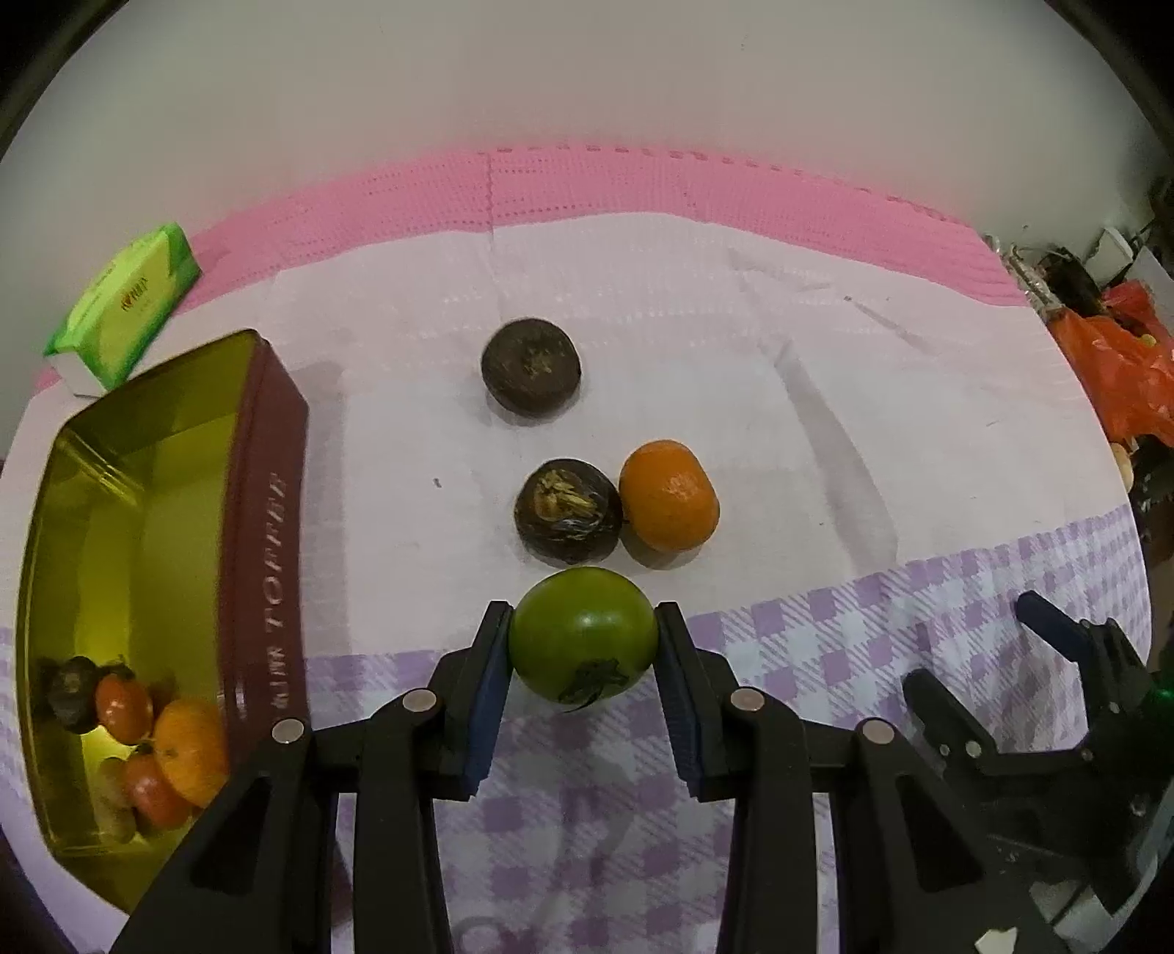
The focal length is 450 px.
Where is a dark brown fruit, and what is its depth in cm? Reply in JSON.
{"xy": [532, 372], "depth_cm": 16.6}
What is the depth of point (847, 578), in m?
0.160
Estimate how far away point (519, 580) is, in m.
0.154
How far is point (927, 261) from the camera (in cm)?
29.4
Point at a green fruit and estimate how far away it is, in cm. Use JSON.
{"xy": [585, 627], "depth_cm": 9.7}
